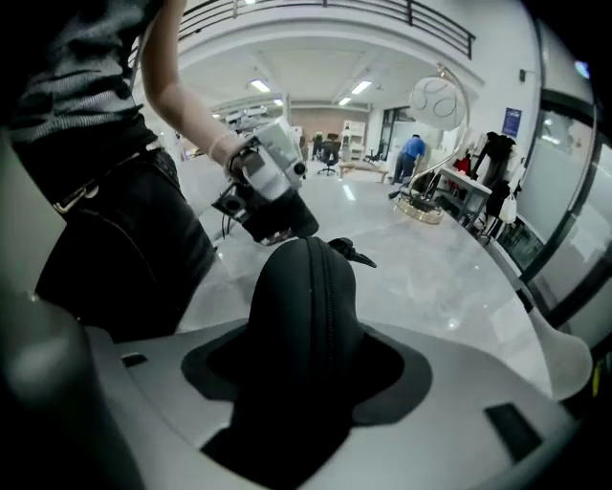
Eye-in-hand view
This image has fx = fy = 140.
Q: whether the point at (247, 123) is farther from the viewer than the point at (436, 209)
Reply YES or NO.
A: YES.
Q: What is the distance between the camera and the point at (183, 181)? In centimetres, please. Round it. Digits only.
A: 93
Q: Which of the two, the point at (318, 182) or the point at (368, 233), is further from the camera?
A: point at (318, 182)
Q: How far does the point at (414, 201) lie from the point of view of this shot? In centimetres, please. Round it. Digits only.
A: 32
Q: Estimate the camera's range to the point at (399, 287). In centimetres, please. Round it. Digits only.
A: 19
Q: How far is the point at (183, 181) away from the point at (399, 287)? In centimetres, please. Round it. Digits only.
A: 152
